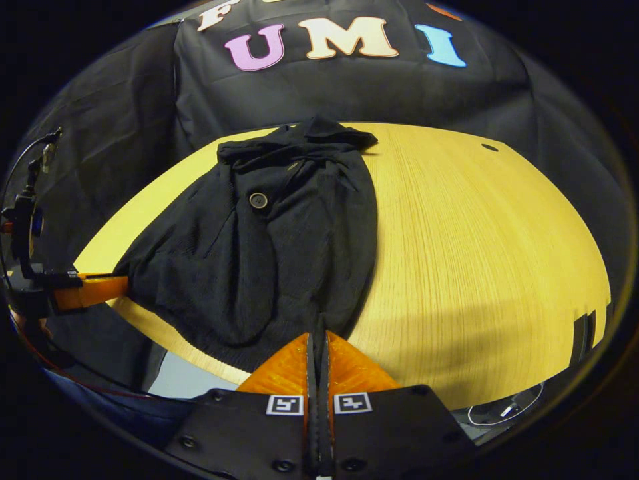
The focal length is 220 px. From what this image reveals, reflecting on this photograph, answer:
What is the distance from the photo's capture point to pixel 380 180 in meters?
0.315

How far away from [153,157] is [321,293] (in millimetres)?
1022

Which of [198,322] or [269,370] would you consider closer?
[269,370]

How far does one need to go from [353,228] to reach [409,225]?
0.068m

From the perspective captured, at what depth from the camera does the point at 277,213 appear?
10.01 inches

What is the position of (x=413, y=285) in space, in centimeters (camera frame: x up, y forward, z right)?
(-4.3, 17.6, 8.3)

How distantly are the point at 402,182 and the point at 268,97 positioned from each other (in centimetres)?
78.8

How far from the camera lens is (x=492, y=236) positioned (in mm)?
207

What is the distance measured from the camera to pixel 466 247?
0.200 meters

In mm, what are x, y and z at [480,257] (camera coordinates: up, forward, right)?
(-16, 187, 171)

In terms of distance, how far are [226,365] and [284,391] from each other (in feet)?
0.300

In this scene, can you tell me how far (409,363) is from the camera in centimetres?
12.5

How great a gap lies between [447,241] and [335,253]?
126 millimetres

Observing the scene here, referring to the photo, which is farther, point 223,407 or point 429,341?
point 429,341

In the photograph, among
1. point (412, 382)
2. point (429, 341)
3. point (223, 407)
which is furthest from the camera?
point (429, 341)

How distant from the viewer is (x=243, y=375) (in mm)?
128

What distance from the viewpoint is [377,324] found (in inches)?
6.07

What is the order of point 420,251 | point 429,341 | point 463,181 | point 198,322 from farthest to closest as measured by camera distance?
point 463,181
point 420,251
point 198,322
point 429,341

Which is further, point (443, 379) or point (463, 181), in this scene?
point (463, 181)

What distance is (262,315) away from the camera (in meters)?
0.162

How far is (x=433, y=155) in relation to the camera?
0.399 metres

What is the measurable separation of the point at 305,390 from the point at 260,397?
0.072ft

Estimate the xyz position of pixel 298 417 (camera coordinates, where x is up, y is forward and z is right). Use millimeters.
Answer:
(-67, 50, -6)
